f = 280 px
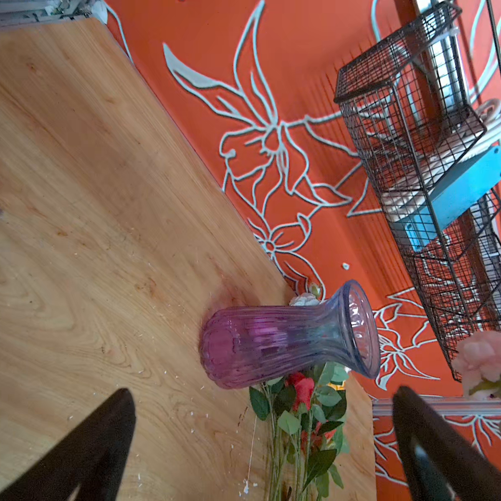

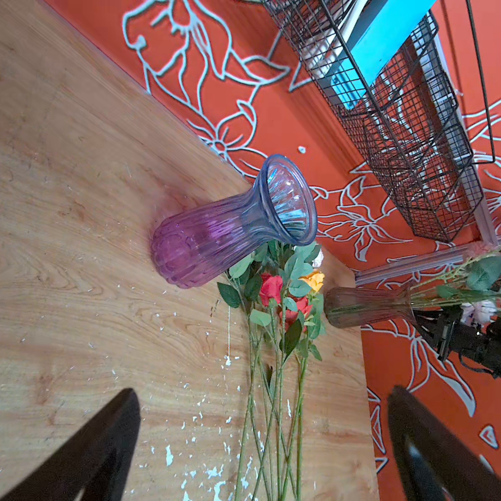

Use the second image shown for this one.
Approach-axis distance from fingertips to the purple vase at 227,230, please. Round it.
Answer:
About 24cm.
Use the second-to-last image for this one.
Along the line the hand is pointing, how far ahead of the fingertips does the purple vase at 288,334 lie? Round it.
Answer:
About 19cm.
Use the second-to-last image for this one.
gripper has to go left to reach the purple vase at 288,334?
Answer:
No.
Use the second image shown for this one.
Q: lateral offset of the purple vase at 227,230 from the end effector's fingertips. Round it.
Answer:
Left by 4cm.
